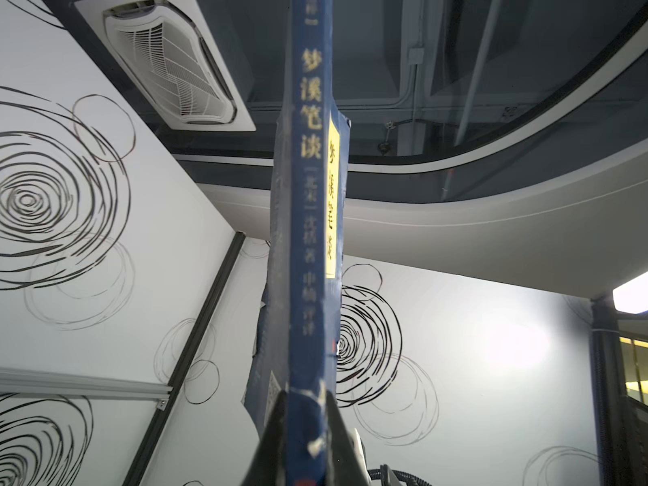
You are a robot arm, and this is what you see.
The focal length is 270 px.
point <533, 325> distance from viewpoint ... 28 inches
point <568, 94> distance from viewpoint ... 53 inches
point <414, 65> distance from viewpoint ... 73 inches
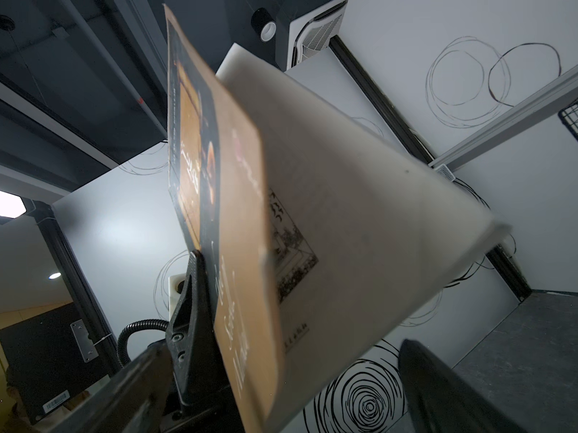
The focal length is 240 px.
point <551, 71> distance from viewpoint ... 18 inches
point <103, 203> distance from viewpoint ... 27 inches
point <33, 203> distance from viewpoint ... 24 inches
